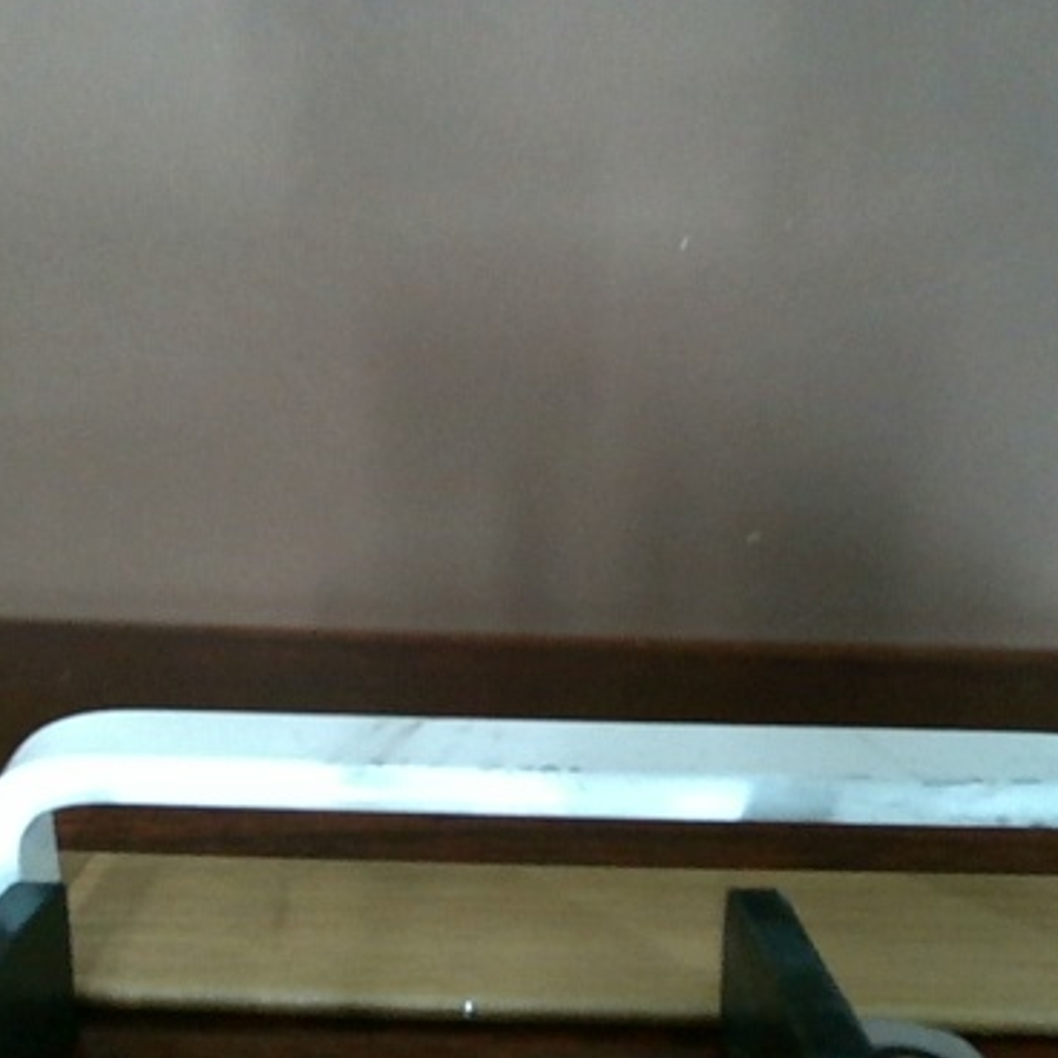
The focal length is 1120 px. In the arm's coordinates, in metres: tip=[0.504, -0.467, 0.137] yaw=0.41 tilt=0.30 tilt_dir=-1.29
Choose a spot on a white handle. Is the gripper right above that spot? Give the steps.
White handle: pixel (610, 771)
Where the gripper would land: (393, 948)
Offset right in the image: about 0.030 m
Offset up in the image: about 0.041 m
Image right, in the arm's axes = (cos(yaw), sin(yaw)) = (cos(0.41), sin(0.41)) = (0.917, 0.399)
Image up, in the arm's axes = (-sin(yaw), cos(yaw)) = (-0.399, 0.917)
Move = offset right * image right + offset up * image up = 0.030 * (0.917, 0.399) + 0.041 * (-0.399, 0.917) = (0.011, 0.050) m
New position = tip + move = (0.504, -0.467) + (0.011, 0.050) = (0.515, -0.417) m
Length of the move = sqrt(0.011^2 + 0.050^2) = 0.051 m
Lined up (within 0.02 m)? 0.051 >= 0.02, so no
